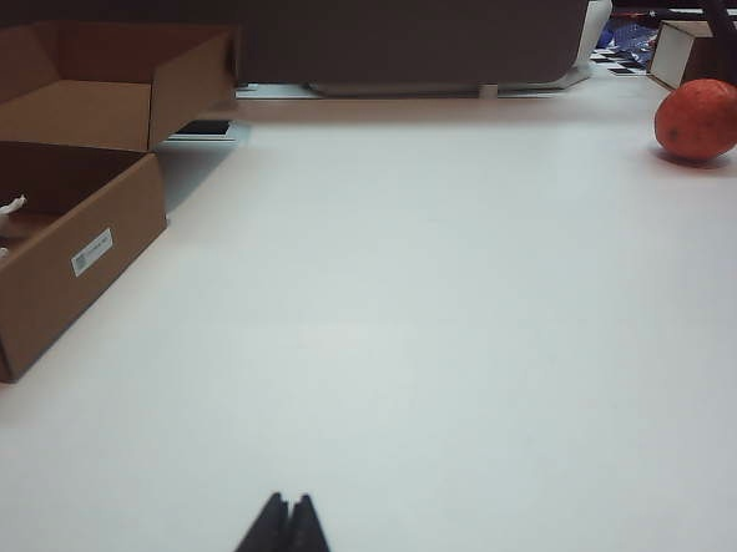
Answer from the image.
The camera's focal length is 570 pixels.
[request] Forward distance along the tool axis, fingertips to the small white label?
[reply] 25.7 centimeters
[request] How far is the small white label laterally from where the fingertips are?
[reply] 15.4 centimeters left
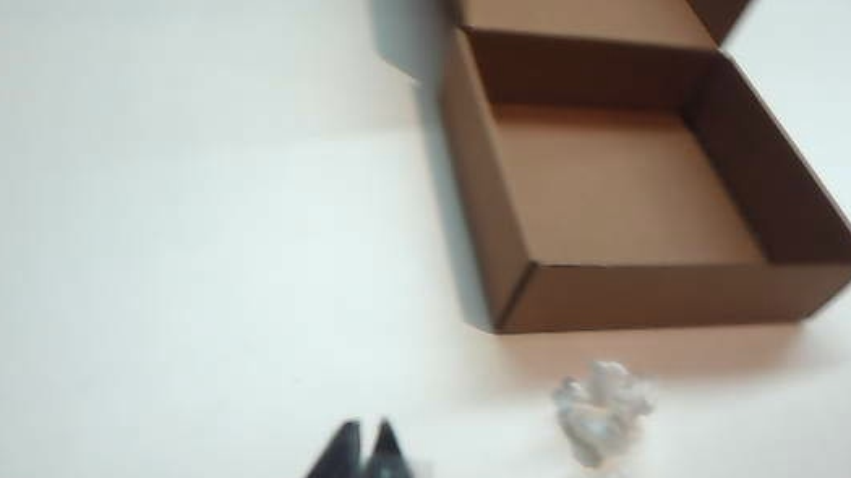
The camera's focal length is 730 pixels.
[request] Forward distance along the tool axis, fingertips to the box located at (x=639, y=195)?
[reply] 34.7 centimeters
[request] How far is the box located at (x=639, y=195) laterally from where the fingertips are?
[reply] 13.8 centimeters right
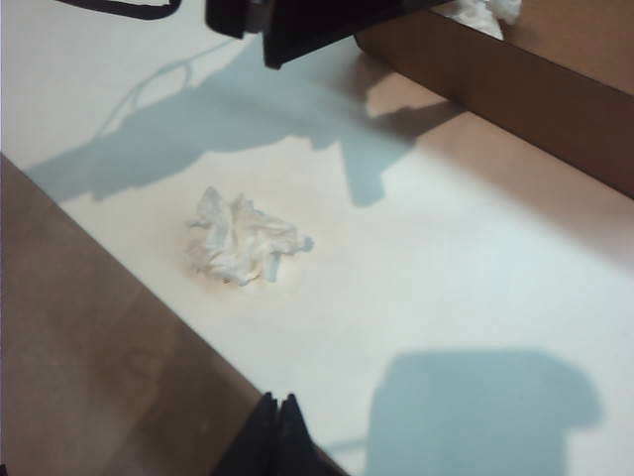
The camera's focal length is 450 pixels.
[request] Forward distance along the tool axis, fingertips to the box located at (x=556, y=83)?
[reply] 12.6 centimeters
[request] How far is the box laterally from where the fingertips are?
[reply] 10.0 centimeters right
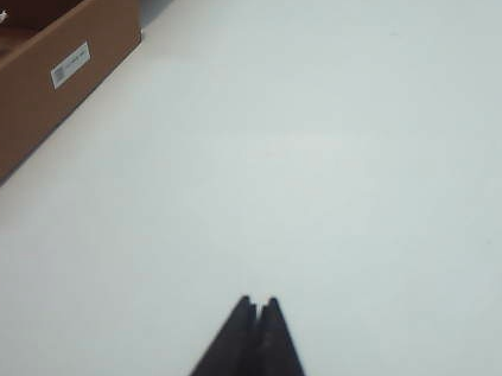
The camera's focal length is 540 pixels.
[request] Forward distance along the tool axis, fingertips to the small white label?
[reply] 26.0 centimeters
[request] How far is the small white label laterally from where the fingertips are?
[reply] 15.3 centimeters left
